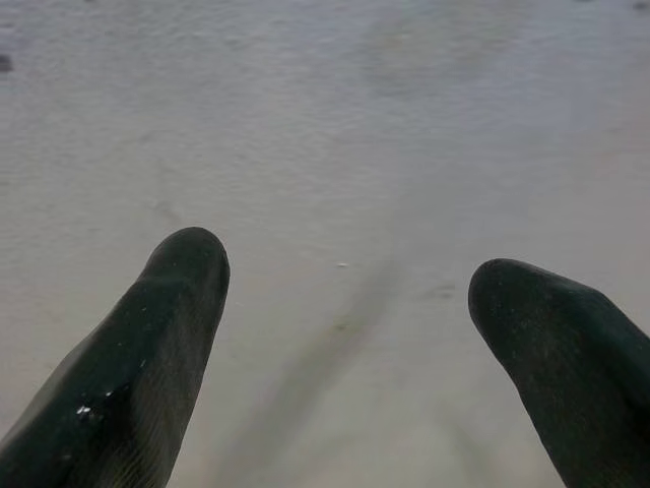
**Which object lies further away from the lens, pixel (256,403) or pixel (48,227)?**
pixel (256,403)

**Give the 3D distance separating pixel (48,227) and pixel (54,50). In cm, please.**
about 8.3 cm

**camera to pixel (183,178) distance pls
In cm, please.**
about 19.3 cm

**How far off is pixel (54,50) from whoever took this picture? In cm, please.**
about 15.2 cm

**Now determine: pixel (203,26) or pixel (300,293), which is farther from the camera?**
pixel (300,293)

